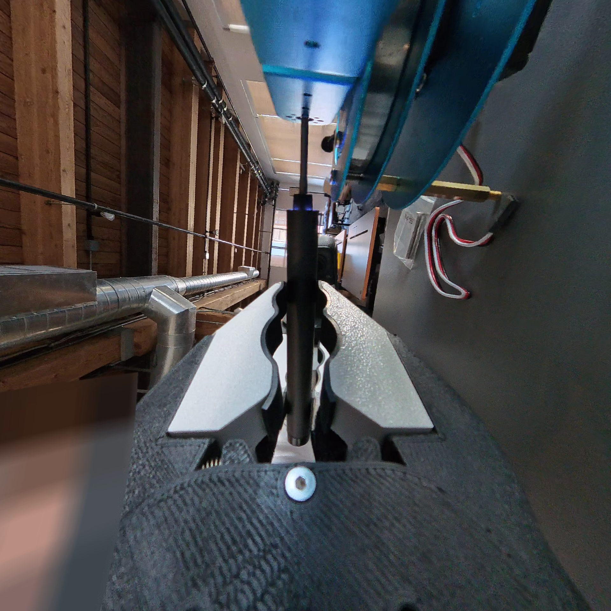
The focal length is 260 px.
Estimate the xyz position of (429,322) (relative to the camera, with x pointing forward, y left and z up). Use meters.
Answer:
(0.165, -0.079, -0.011)

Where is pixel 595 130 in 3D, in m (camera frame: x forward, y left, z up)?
(0.077, -0.087, 0.053)

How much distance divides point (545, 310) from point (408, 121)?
80 millimetres

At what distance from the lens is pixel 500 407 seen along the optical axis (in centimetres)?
10.2

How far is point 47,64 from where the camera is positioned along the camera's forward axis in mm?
1816

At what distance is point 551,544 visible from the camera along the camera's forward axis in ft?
0.253

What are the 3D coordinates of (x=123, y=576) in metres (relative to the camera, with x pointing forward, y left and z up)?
(0.040, 0.028, -0.042)

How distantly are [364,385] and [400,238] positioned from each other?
174 millimetres

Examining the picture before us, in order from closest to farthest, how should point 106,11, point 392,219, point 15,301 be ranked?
point 392,219
point 15,301
point 106,11

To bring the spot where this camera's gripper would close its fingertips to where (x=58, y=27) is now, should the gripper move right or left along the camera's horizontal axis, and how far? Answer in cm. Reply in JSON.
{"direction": "left", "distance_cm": 173.6}

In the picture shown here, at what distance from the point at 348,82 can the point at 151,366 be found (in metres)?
3.386

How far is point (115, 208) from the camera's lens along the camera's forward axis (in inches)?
114.58

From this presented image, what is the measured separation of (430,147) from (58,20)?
314.3cm

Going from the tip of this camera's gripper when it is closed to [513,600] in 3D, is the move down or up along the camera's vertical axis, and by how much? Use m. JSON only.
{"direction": "down", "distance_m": 0.056}

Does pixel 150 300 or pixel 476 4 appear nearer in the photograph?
pixel 476 4

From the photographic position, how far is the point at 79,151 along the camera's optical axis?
2376mm

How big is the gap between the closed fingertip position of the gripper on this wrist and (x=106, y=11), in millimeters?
4195

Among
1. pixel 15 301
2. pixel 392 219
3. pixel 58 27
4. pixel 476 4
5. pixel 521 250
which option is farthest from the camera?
pixel 58 27

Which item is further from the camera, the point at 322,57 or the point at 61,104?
the point at 61,104

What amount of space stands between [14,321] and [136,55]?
311.4 centimetres

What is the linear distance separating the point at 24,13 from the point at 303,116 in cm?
321.5

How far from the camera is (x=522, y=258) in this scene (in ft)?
0.325

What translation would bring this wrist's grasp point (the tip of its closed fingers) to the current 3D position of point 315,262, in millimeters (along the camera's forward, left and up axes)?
(-24, -7, 9)

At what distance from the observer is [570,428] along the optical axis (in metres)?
0.075

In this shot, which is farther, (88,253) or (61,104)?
(88,253)

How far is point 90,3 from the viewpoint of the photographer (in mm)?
2336

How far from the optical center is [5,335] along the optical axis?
1.311m
